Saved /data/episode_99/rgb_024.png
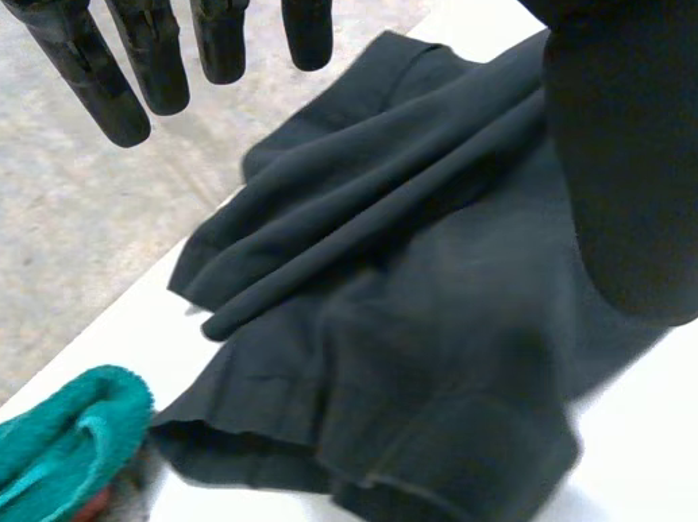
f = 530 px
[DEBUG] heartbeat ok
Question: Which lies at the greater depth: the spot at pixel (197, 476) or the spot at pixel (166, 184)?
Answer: the spot at pixel (166, 184)

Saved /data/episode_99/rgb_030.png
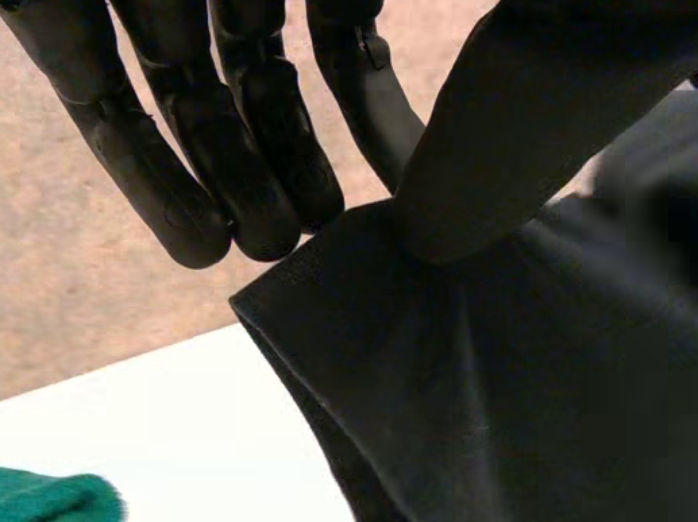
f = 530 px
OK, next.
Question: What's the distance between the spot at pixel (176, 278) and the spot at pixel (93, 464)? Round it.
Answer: 25 centimetres

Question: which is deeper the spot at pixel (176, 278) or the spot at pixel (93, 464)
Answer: the spot at pixel (176, 278)

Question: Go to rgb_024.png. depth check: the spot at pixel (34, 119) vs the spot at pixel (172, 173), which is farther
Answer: the spot at pixel (172, 173)

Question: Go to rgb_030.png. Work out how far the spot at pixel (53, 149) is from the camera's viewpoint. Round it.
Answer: 54 centimetres

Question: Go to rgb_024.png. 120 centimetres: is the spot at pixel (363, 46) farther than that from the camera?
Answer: no

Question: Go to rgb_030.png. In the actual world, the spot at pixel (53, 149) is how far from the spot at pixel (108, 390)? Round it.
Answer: 26 centimetres

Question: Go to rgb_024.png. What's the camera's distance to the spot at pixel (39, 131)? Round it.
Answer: 55 centimetres

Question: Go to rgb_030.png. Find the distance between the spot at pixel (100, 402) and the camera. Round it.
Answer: 53 centimetres

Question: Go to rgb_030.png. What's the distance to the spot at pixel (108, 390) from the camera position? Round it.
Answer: 55 centimetres

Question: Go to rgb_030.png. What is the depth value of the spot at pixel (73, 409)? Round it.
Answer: 53 centimetres

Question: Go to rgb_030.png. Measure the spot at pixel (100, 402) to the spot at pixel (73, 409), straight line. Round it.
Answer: 3 centimetres

